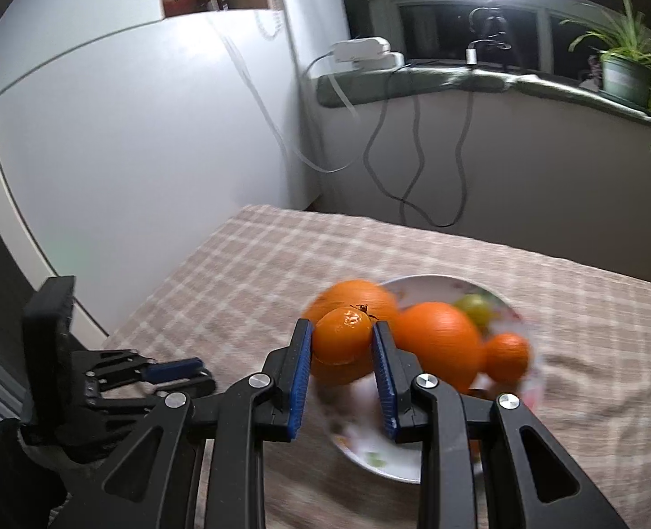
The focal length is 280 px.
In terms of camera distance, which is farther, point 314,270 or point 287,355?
point 314,270

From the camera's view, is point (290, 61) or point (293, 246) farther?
point (290, 61)

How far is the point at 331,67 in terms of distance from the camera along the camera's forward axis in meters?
0.543

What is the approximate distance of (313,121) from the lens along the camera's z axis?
61.9 centimetres

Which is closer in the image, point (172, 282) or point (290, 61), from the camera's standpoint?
point (172, 282)

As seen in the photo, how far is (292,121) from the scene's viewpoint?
585 mm

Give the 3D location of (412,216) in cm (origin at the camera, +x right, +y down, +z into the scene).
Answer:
(20.5, -11.4, 62.9)

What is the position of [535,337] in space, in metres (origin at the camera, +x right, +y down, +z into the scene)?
(0.195, 0.070, 0.198)

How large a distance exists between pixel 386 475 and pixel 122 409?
0.582 feet

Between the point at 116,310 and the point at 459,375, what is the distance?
0.449 m

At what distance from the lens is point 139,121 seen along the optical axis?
0.991 feet

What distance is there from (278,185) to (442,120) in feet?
1.252

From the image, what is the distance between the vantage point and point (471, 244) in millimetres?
310

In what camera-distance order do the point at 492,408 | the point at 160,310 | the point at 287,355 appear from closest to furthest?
1. the point at 492,408
2. the point at 287,355
3. the point at 160,310

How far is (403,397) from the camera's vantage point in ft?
0.238

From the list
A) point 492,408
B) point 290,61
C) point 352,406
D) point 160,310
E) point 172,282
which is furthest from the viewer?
point 290,61

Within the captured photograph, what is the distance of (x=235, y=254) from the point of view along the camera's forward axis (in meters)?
0.390

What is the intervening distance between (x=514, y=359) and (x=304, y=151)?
63.9cm

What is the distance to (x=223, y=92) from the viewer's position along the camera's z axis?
41.2cm

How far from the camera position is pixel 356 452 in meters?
0.145

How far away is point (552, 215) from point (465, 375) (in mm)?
525

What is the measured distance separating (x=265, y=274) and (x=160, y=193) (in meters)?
0.226

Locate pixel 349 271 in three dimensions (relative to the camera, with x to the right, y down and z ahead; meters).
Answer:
(0.027, 0.008, 0.319)
